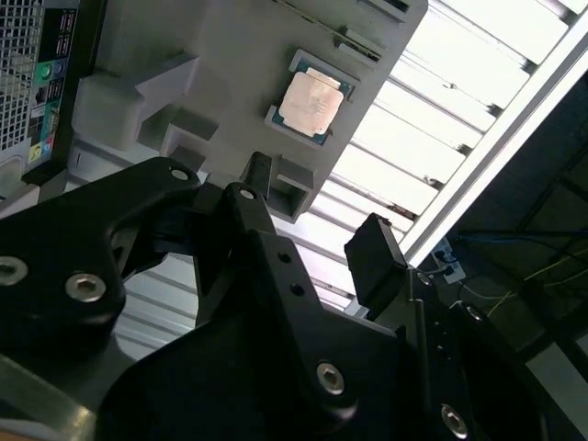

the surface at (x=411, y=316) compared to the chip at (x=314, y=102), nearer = The surface at (x=411, y=316).
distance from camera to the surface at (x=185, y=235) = 10.3 cm.
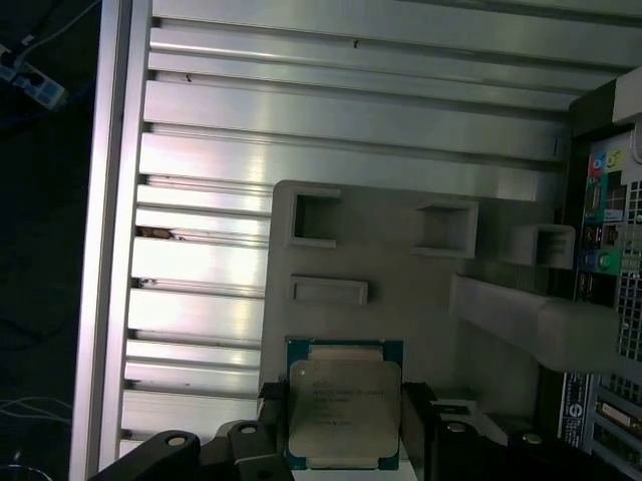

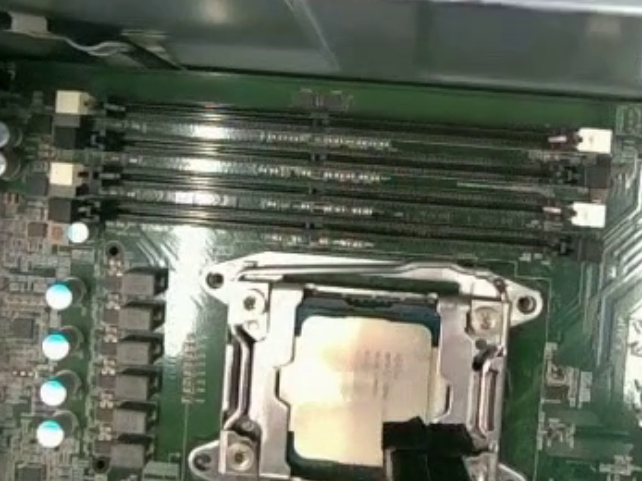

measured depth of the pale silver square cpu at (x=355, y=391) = 21.9 cm.
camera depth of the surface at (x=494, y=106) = 21.3 cm.
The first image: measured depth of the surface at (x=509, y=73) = 29.5 cm.
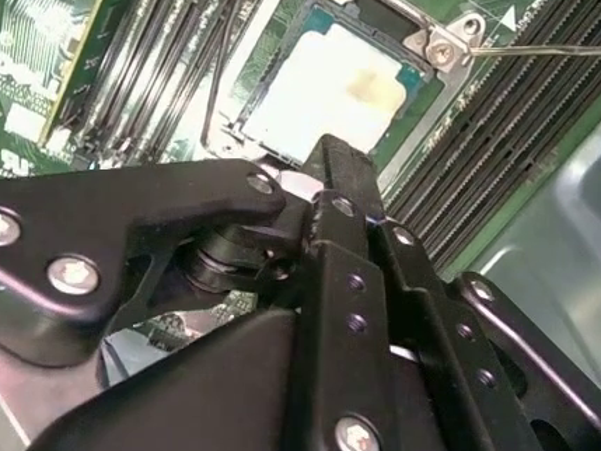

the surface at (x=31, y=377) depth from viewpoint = 6.6 cm.
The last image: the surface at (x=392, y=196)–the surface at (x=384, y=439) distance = 16.2 cm.
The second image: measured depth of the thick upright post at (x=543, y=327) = 17.3 cm.
